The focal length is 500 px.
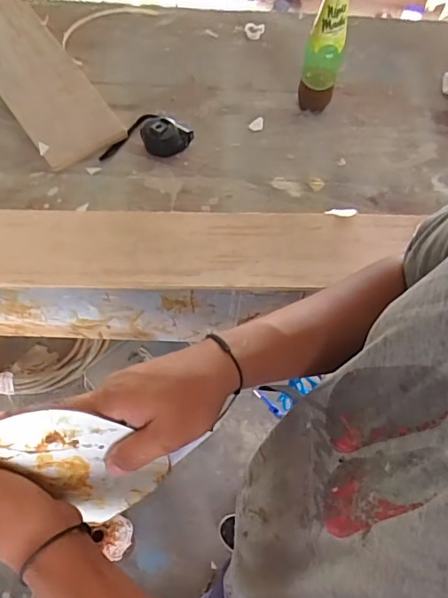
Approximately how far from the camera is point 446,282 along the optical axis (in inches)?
10.80

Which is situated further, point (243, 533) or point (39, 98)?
point (39, 98)

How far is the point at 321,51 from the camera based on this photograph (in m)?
0.790

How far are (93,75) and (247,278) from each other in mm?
479

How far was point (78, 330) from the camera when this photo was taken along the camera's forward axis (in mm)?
829

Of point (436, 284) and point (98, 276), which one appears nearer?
point (436, 284)

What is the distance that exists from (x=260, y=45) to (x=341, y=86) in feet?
0.541

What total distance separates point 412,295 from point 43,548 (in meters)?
0.282

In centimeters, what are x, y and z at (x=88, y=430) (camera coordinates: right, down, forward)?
(-9.2, 9.1, 33.0)

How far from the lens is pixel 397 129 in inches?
34.62

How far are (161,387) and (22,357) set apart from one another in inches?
49.63

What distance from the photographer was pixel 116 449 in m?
0.340

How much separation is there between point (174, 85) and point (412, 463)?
804 mm

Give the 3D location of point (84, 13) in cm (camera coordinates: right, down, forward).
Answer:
(-24.7, -49.8, 94.7)

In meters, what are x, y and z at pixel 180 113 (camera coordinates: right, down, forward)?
(-0.072, -0.304, 0.871)

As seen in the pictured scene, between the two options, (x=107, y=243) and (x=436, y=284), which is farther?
(x=107, y=243)

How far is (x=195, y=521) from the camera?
127.0 centimetres

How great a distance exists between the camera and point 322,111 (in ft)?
2.906

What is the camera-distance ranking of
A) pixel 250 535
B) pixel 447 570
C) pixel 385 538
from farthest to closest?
pixel 250 535 → pixel 385 538 → pixel 447 570

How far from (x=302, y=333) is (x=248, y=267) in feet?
1.063

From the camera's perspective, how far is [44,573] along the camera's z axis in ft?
0.979

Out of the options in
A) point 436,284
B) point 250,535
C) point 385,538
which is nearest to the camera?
point 385,538

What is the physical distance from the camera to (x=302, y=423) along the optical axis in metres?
0.374
